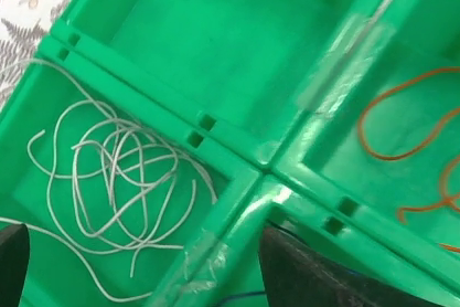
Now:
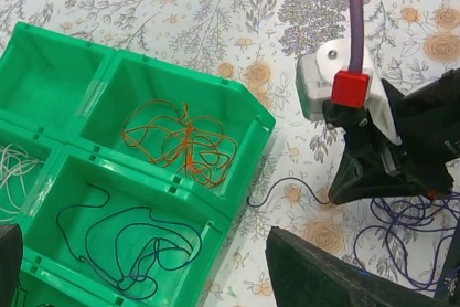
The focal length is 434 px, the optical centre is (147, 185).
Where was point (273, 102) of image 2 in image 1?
out of view
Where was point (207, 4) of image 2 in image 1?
out of view
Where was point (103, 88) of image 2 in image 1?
[379, 43]
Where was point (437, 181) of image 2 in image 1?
out of view
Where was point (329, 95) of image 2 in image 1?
out of view
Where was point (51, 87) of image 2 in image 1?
out of view
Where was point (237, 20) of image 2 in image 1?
out of view
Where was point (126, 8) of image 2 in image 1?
out of view
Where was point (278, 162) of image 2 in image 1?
out of view
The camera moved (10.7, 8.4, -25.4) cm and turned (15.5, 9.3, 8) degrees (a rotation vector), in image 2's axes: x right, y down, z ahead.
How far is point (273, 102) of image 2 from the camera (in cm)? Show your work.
Match in image 1: out of view, so can't triangulate
Depth by eye ~ 49.9 cm
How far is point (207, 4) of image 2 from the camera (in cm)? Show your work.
Match in image 1: out of view, so can't triangulate
Depth by eye ~ 56.5 cm
